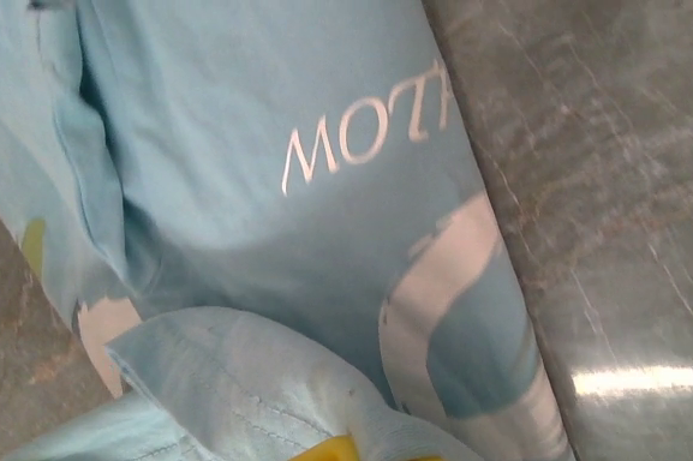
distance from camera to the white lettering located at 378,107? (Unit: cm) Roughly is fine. Approximately 12 centimetres.
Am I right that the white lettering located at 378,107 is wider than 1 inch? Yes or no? No.
